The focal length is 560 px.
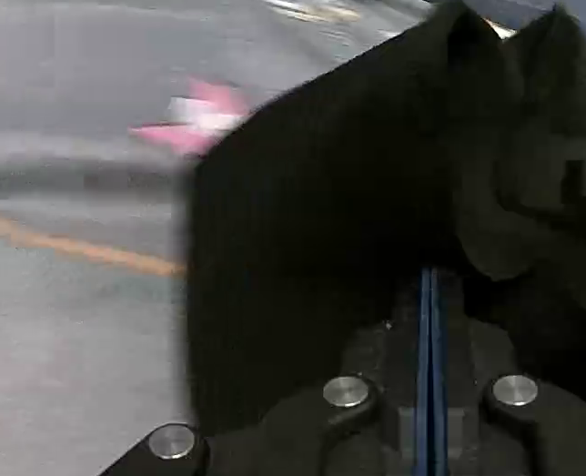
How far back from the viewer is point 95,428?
0.541 feet

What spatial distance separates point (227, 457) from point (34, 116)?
0.604 ft

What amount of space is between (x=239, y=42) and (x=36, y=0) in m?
0.11

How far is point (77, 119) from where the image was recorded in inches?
8.53

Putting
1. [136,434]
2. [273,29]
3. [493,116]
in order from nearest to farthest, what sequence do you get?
[493,116] → [136,434] → [273,29]

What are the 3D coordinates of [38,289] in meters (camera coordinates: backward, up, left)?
(-0.180, -0.021, 0.089)

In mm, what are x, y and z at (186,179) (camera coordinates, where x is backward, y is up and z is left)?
(-214, 21, 42)

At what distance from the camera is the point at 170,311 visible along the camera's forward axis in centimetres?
19.0

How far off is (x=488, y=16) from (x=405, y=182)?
0.31 m

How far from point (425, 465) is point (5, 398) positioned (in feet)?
0.47

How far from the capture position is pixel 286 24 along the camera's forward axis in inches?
11.59

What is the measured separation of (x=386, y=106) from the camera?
132mm

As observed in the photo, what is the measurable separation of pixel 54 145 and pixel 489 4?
0.32 meters

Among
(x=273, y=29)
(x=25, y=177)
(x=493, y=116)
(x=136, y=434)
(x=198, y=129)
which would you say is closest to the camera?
(x=493, y=116)

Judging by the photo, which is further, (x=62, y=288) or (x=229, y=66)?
(x=229, y=66)

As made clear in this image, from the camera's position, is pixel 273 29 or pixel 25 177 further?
pixel 273 29

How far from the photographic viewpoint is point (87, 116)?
0.717 ft

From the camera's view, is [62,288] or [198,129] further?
[198,129]

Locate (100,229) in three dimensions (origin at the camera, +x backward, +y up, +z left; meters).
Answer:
(-0.196, 0.001, 0.070)

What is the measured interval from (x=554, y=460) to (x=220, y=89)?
0.729ft

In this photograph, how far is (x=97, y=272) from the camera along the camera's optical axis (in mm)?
188

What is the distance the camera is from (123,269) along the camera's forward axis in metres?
0.19

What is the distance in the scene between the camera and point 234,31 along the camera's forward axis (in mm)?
279
